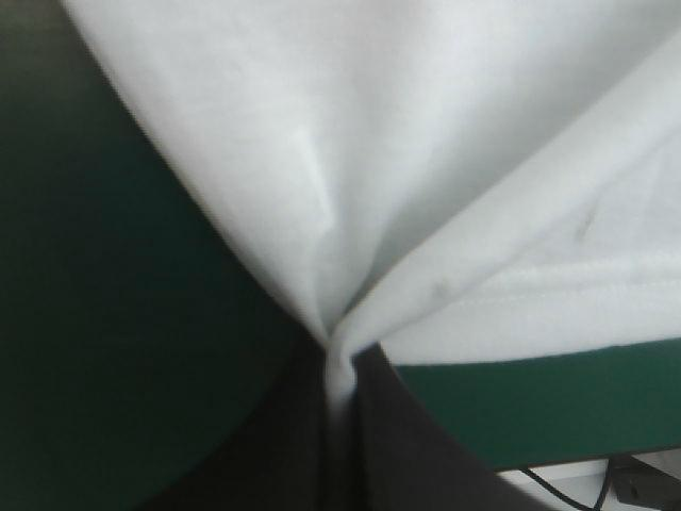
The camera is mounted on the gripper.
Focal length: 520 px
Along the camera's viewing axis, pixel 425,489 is 6.2 centimetres out.
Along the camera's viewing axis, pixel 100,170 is 9.6 centimetres out.
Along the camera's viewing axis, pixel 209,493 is 6.1 centimetres out.
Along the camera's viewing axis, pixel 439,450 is 7.2 centimetres out.
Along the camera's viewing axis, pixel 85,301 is 11.1 centimetres out.
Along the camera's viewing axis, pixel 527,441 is 14.7 centimetres out.
